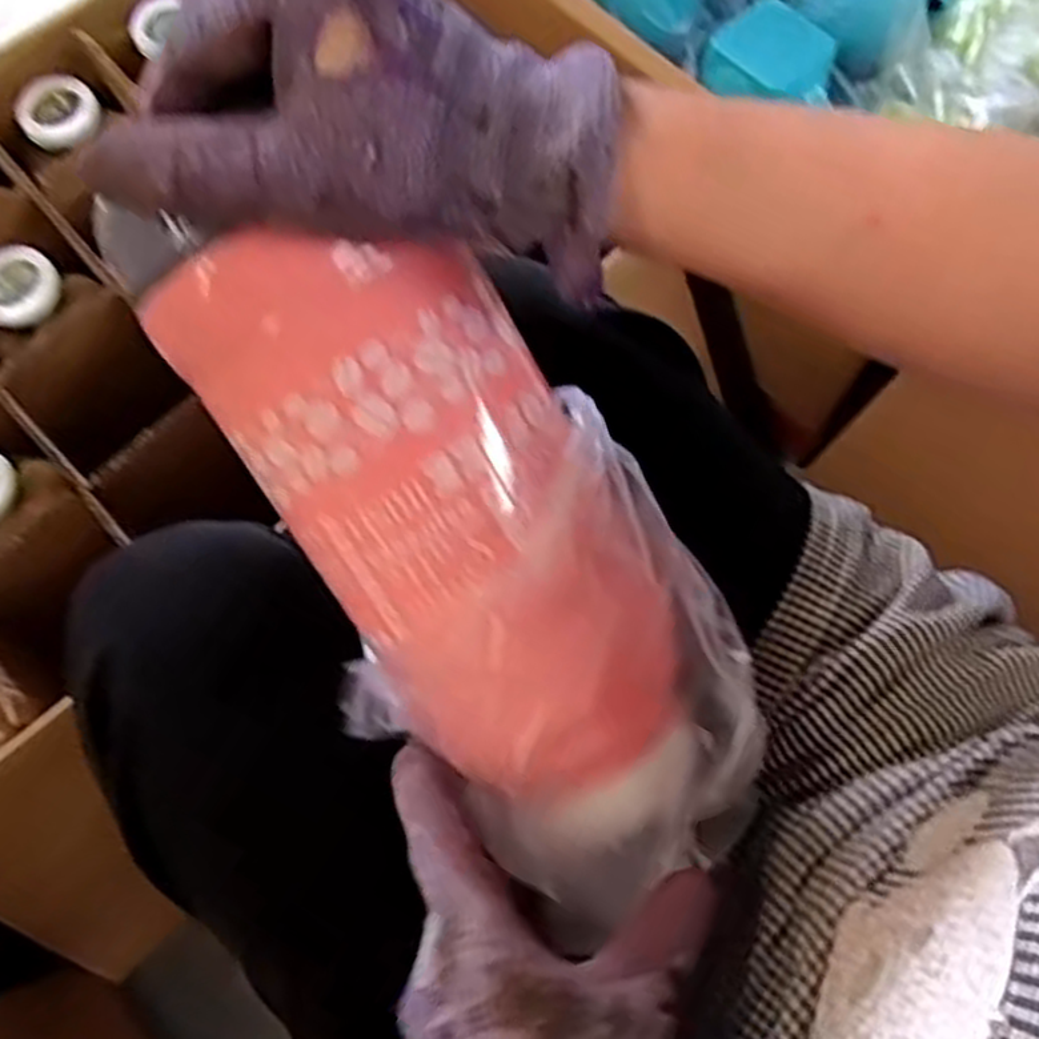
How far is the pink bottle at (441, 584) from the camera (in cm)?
33.2
